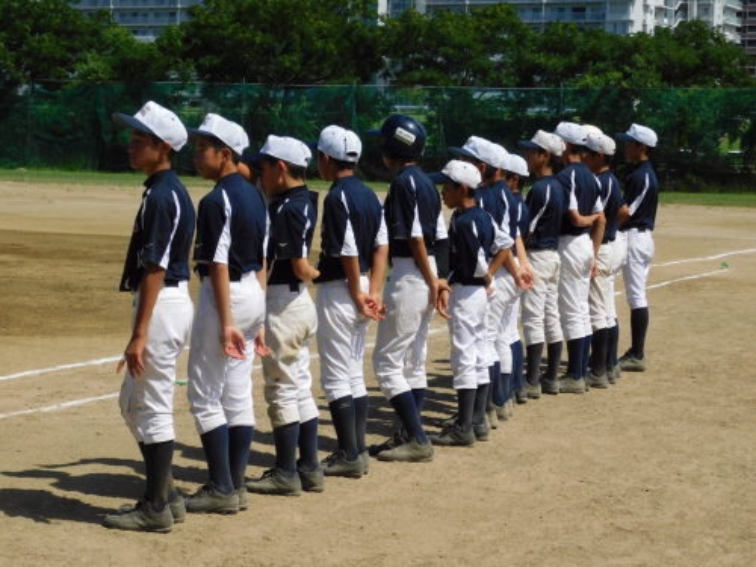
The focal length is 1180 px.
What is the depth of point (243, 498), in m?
6.723
